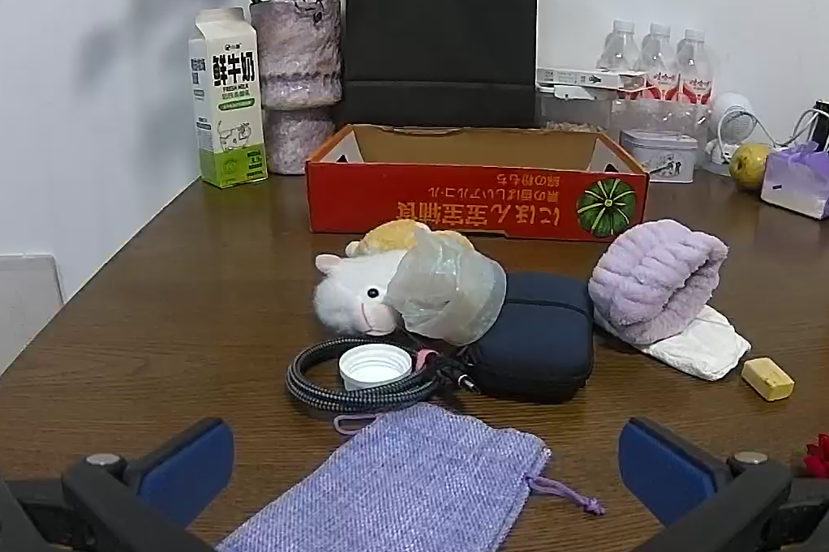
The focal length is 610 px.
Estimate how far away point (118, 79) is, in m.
0.842
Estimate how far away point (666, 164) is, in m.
0.797
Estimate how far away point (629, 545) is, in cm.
23.2
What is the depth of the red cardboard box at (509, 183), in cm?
57.8
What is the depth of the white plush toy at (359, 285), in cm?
39.1
